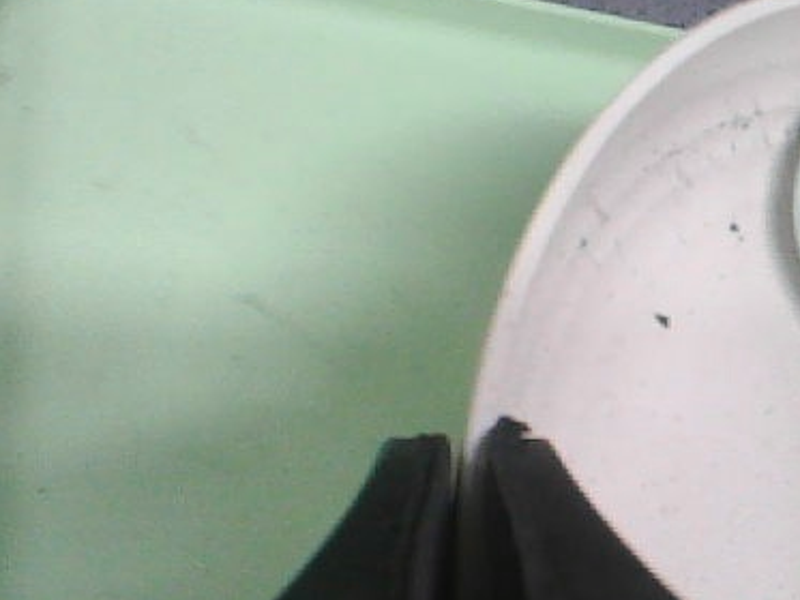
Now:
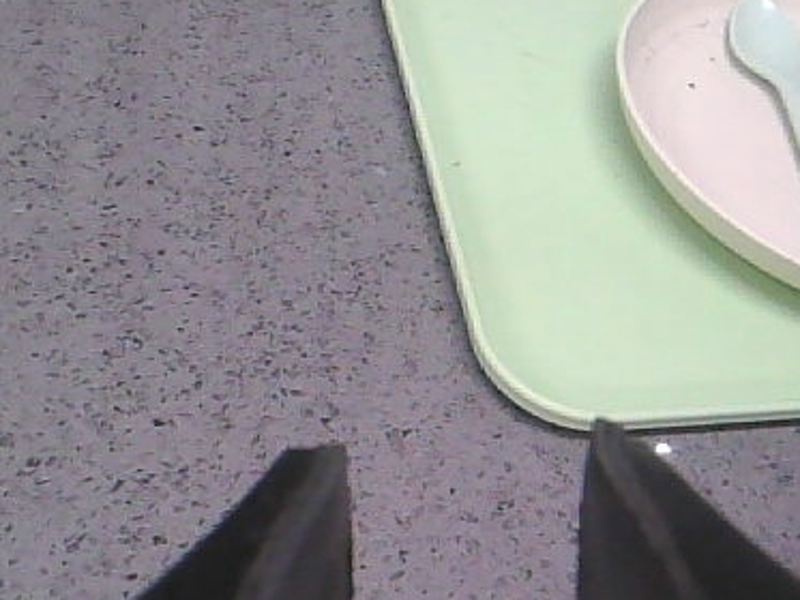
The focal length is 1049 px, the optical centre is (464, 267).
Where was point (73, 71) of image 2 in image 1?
out of view
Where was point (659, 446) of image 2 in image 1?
out of view
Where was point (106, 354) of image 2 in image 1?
out of view
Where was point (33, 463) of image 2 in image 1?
out of view
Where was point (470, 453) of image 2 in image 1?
out of view
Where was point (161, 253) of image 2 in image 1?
out of view
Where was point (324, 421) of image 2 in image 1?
out of view
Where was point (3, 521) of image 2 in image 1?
out of view
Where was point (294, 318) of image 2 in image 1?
out of view
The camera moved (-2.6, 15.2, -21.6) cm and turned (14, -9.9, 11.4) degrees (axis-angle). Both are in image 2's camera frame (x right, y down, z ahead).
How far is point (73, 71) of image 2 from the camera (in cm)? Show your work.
In image 1: out of view, so can't triangulate
Depth ≈ 36.6 cm
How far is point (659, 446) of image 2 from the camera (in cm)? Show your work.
In image 1: out of view, so can't triangulate
Depth ≈ 31.4 cm
